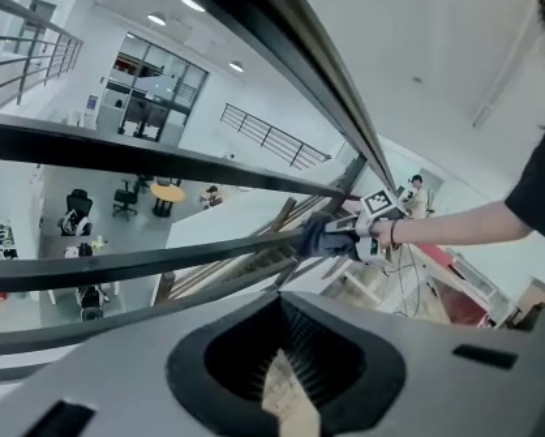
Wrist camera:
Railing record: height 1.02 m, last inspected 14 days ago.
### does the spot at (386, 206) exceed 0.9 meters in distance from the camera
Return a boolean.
False

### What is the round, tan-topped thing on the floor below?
a small round table

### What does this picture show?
A tilted view past dark railing bars into a bright indoor space with chairs and a round table on the floor below, while a person's arm reaches in holding a device with a black-and-white marker on it.

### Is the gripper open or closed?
It isn't clear from this view whether the gripper is open or closed.

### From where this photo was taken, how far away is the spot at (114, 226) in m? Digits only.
4.127

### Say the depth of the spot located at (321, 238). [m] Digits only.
0.538

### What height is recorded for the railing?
1.02 m

